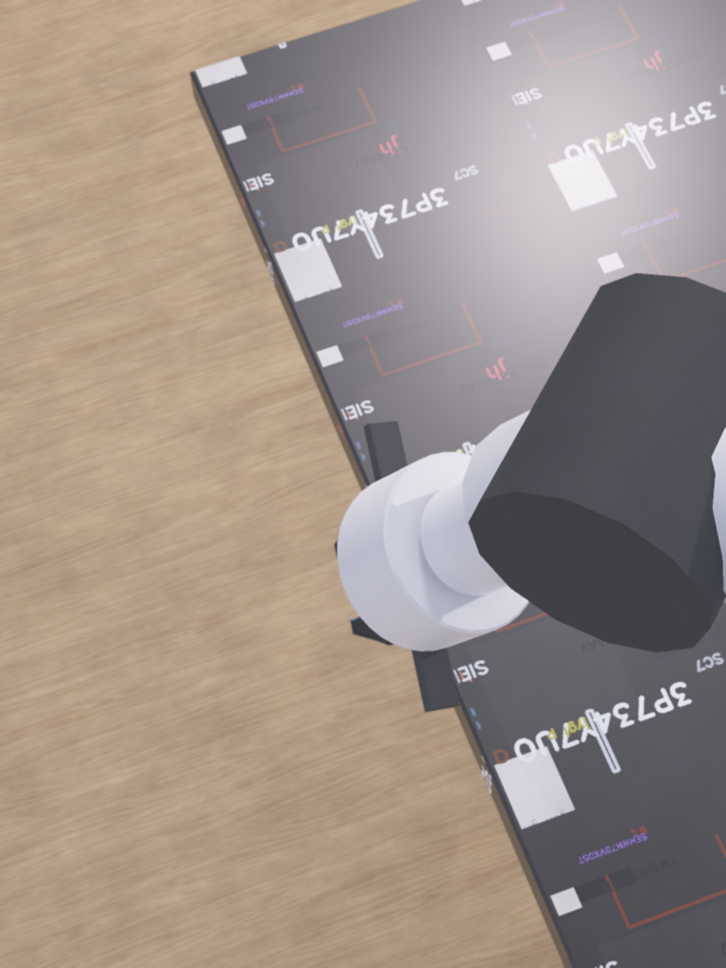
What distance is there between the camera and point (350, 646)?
79.31 inches

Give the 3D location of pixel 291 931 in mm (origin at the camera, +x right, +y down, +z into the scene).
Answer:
(-61, 384, 1881)

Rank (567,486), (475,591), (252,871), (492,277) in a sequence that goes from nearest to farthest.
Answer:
(567,486) → (475,591) → (492,277) → (252,871)

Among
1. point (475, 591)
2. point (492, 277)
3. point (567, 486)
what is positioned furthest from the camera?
point (492, 277)

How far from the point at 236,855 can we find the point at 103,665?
22.5cm

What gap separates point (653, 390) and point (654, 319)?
0.104ft

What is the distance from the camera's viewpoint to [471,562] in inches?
34.83

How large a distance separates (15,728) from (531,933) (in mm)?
500

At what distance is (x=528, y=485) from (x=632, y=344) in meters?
0.068

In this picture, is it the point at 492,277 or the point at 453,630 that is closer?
the point at 453,630

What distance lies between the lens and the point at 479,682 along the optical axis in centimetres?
113.2

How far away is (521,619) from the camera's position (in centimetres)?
114.8

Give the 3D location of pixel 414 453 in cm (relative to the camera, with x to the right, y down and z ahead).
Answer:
(2.8, -1.7, 120.2)

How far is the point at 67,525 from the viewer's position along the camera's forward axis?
82.39 inches

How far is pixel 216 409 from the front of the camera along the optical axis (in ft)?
7.053

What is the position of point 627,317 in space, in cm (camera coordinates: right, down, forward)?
(9.6, -6.1, 80.1)

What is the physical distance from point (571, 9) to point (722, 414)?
0.638m

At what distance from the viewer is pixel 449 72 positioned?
133.6 centimetres

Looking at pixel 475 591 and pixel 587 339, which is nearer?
pixel 587 339

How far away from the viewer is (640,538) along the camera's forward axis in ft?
2.472

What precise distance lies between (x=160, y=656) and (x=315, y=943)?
0.311 metres

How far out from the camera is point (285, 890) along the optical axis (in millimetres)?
1900

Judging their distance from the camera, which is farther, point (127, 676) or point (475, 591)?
point (127, 676)
